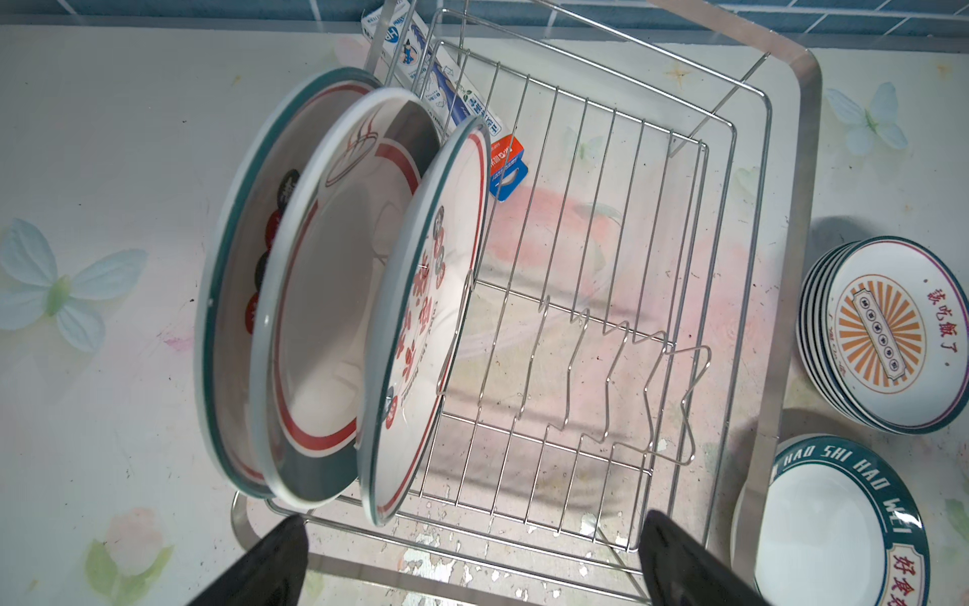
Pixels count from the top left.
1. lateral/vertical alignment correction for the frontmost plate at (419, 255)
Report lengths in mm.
16 mm left and 58 mm up
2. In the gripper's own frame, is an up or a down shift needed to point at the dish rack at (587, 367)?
down
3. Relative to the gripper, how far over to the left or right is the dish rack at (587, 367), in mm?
114 mm right
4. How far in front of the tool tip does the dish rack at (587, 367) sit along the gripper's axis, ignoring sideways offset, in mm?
about 212 mm
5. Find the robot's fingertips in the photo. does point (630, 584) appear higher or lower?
lower
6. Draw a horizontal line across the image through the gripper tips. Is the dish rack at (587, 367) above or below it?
above
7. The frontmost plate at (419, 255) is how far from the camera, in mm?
about 112 mm
